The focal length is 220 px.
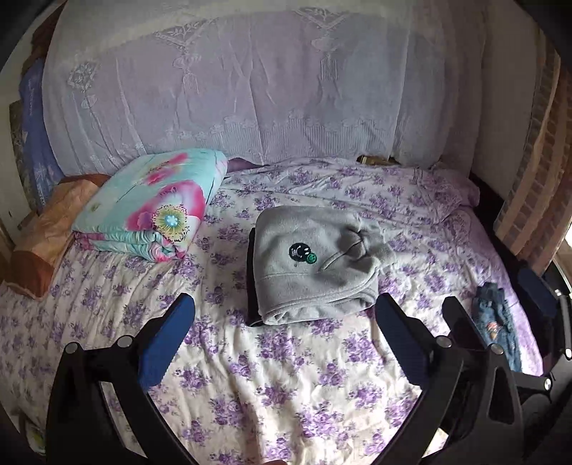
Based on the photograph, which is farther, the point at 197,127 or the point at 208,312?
the point at 197,127

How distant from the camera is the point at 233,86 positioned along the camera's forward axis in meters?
0.58

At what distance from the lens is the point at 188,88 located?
557 millimetres

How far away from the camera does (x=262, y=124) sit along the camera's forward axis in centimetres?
66.8

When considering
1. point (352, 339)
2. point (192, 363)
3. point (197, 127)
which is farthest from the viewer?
point (197, 127)

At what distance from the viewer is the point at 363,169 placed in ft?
2.23

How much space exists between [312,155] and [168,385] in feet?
2.46

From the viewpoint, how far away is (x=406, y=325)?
77 mm

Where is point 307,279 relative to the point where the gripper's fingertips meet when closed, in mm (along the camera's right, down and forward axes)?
(37, 37, 216)

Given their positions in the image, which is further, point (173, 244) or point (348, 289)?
point (173, 244)

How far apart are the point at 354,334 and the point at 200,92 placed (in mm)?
801

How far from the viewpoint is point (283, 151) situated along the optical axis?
0.72 metres

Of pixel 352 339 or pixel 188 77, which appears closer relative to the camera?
pixel 352 339

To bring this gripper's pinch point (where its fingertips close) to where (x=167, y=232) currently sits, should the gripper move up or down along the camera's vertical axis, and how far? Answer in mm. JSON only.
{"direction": "up", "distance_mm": 40}

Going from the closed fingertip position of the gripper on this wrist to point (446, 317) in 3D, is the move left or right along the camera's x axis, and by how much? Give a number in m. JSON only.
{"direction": "right", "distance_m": 0.101}

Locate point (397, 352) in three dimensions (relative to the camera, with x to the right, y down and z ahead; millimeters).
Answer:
(51, 54, 80)

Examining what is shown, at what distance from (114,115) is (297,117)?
27.34 inches

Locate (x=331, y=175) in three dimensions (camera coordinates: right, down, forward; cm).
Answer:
(15.2, -19.1, 67.5)

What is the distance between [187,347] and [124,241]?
0.33 meters

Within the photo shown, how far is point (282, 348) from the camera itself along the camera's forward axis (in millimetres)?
355

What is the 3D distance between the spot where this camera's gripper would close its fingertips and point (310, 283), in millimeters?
215

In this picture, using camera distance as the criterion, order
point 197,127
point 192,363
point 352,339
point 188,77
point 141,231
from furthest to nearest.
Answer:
point 197,127 > point 188,77 > point 141,231 > point 352,339 > point 192,363

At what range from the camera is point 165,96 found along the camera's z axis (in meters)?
0.56

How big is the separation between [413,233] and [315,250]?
0.40 meters

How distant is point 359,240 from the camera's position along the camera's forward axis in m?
0.38

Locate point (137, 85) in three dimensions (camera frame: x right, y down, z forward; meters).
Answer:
(-0.508, -0.518, 0.499)

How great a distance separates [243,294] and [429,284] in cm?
45.6
